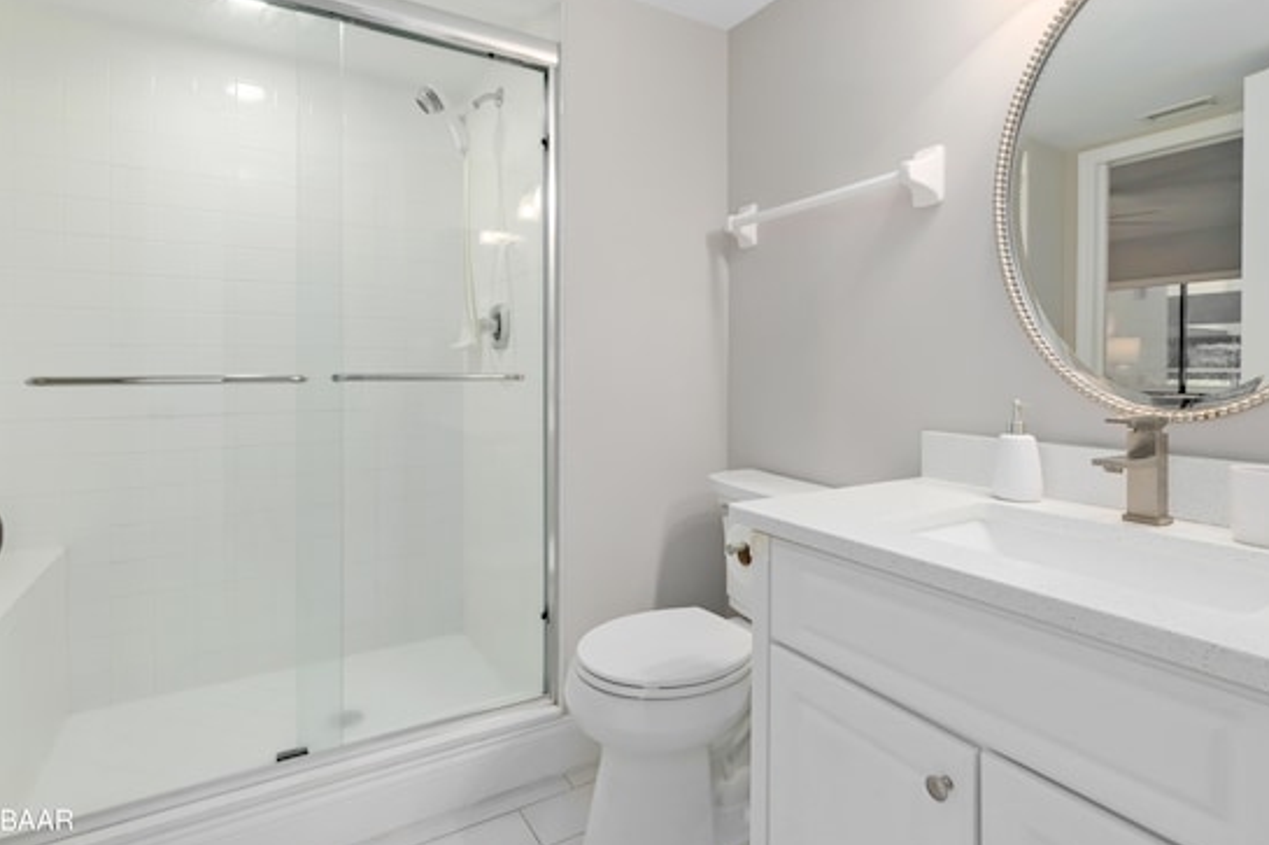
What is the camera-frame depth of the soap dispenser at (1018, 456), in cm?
123.2
